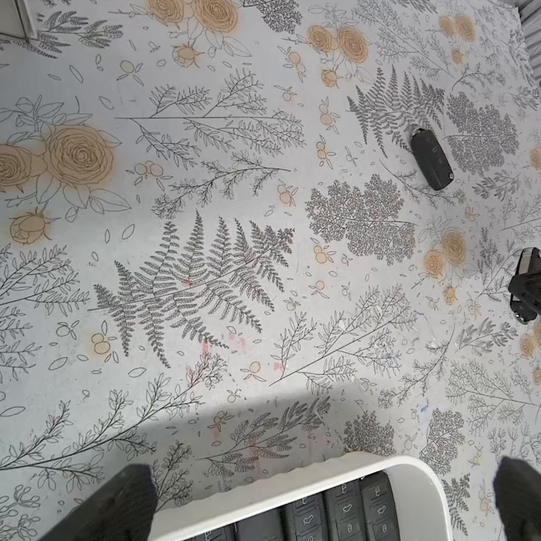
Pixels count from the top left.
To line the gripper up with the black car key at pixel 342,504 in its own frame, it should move 19 mm right and 193 mm down.
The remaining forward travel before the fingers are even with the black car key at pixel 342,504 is 114 mm.
